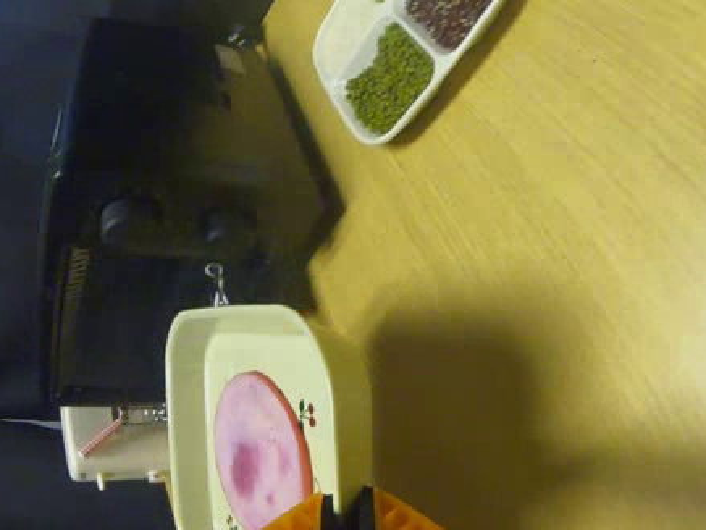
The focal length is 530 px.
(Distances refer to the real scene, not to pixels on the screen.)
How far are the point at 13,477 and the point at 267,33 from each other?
98.5cm

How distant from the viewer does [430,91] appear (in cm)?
25.9

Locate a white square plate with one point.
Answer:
[205, 385]

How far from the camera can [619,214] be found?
0.606ft

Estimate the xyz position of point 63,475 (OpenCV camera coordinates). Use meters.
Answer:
(-0.572, 0.470, 0.827)

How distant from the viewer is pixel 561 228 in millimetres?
208

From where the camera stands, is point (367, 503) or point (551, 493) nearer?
point (367, 503)

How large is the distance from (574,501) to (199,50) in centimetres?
44.8

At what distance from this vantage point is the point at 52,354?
0.352 meters

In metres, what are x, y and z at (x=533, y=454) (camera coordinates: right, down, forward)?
(0.081, 0.094, 0.205)

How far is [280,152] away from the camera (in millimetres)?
345

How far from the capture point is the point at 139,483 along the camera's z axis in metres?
0.923

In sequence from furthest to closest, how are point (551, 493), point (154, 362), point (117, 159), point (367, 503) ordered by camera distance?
point (154, 362)
point (117, 159)
point (551, 493)
point (367, 503)

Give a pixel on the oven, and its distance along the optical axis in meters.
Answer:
[173,191], 0.284 meters

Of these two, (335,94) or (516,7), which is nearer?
(516,7)

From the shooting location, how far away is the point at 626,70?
0.181 meters

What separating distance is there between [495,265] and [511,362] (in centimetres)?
5.2

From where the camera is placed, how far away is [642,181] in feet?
0.579

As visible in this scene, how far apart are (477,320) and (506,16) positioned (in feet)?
0.593
